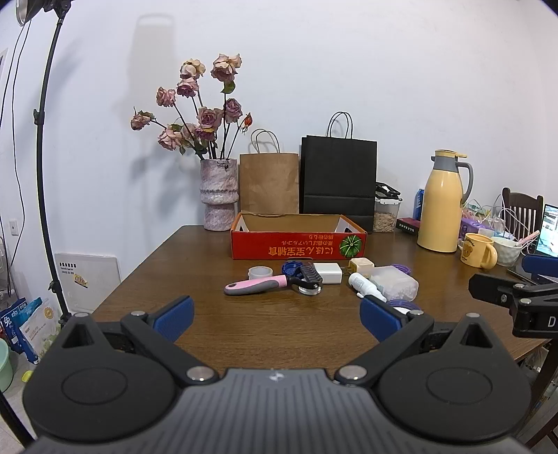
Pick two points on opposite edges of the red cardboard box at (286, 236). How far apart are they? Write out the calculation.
Real span ≈ 32.1 cm
Edges: (231, 236), (365, 238)
Span in pixels = √((365 - 231)² + (238 - 236)²) = 134 px
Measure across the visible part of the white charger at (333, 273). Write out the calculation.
Real span ≈ 4.7 cm
Edges: (318, 273), (342, 273)
Span in pixels = 342 - 318 = 24 px
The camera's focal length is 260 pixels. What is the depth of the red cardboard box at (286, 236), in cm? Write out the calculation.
Distance from the camera = focal length × real span / span in pixels = 260 × 32.1 / 134 = 62.3 cm
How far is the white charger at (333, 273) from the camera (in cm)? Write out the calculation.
Distance from the camera = focal length × real span / span in pixels = 260 × 4.7 / 24 = 50.9 cm
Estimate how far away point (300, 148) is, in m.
0.907
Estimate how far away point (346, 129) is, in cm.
89.5
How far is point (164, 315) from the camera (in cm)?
10.4
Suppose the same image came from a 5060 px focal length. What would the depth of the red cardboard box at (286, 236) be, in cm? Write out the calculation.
Distance from the camera = focal length × real span / span in pixels = 5060 × 32.1 / 134 = 1212.1 cm
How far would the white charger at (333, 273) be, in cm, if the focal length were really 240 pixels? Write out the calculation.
Distance from the camera = focal length × real span / span in pixels = 240 × 4.7 / 24 = 47.0 cm
